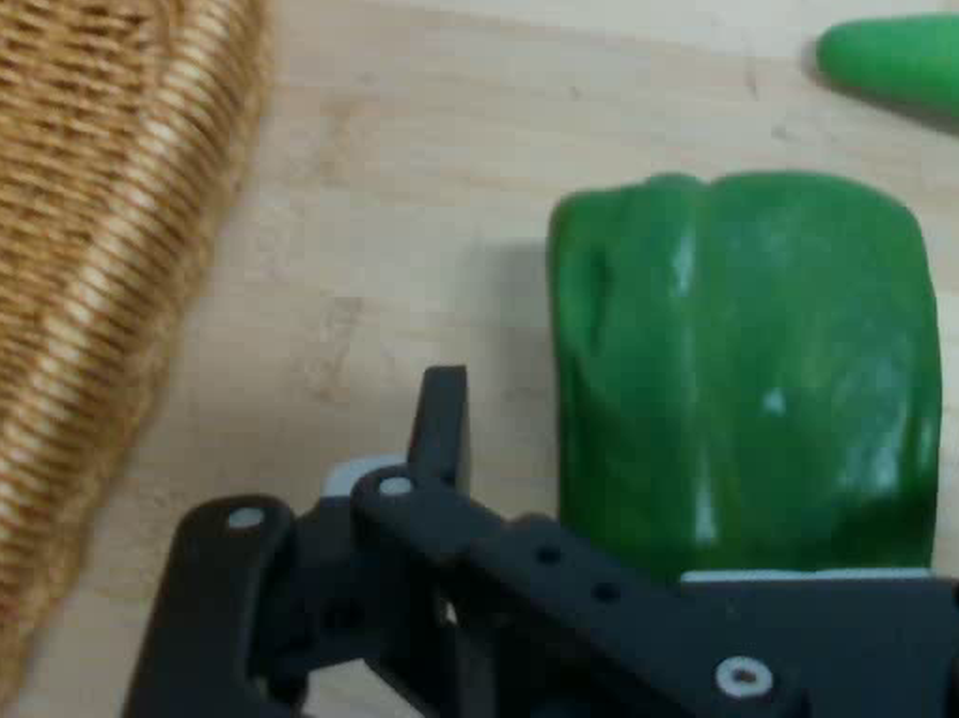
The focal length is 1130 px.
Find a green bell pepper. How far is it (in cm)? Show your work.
Position in the image: (743, 363)
Edge pixels: (556, 381), (939, 364)
Apparent span = √((939 − 556)² + (381 − 364)²) = 383 px
Real span ≈ 6.1 cm
Depth = focal length × real span / apparent span = 1130 × 6.1 / 383 = 18.0 cm
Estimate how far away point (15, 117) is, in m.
0.265
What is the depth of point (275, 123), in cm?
26.8
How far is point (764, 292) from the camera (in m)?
0.183
